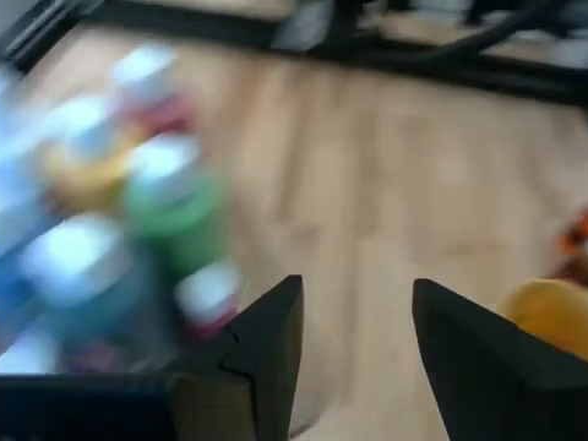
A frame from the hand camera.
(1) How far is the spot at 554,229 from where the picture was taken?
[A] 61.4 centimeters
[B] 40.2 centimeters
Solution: B
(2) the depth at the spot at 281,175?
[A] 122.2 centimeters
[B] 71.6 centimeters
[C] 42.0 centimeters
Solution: C
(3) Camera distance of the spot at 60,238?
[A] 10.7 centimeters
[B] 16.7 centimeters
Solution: B
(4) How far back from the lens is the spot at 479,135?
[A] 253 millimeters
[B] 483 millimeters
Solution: B
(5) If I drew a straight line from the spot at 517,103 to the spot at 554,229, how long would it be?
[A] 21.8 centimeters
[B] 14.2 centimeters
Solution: A
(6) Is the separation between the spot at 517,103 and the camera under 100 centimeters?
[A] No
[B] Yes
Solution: B
